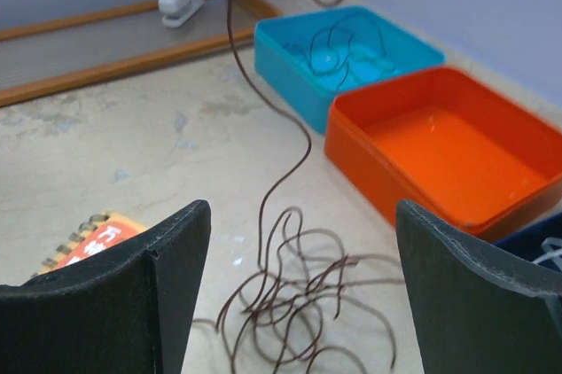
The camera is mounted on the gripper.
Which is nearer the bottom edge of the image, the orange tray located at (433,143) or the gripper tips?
The gripper tips.
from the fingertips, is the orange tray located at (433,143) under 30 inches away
Yes.
